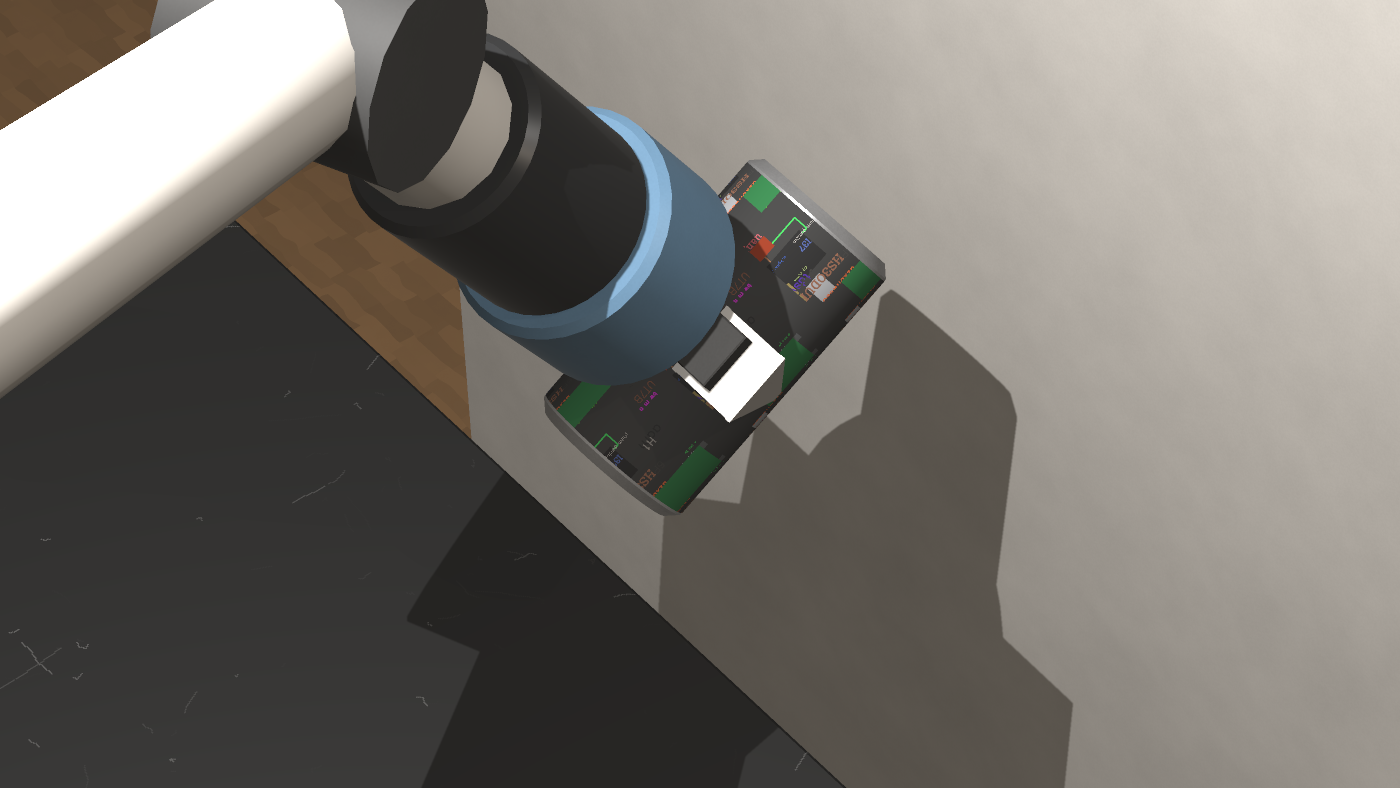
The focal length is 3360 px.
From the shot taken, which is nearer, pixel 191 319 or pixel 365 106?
pixel 365 106

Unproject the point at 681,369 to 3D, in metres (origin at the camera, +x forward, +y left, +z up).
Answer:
(1.153, 0.006, 0.008)

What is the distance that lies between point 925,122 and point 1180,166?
0.143m

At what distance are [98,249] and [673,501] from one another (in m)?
0.435

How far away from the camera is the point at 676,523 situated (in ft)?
5.394

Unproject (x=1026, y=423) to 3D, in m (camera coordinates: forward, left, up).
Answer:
(1.340, -0.130, -0.012)

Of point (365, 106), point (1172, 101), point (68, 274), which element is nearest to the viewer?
point (68, 274)

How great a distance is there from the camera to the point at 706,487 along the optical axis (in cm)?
159.8

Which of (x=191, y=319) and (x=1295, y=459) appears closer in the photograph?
(x=1295, y=459)

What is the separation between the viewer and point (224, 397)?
1441 mm

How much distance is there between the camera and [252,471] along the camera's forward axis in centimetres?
141.2

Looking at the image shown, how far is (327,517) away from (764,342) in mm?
316

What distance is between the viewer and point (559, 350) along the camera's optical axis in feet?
3.673

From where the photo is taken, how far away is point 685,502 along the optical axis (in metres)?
1.218

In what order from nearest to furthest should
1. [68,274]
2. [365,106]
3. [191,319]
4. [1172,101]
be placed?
[68,274]
[365,106]
[1172,101]
[191,319]

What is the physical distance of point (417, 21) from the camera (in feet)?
3.147

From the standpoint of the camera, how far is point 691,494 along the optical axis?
3.992 feet

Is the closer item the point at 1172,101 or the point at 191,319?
the point at 1172,101

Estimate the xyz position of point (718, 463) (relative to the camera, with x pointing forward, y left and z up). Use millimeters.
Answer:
(1216, -7, -25)

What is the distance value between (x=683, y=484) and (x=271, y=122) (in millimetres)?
346

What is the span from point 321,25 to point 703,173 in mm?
519

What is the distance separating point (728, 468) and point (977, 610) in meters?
0.172

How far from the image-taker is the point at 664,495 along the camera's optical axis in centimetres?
120.6
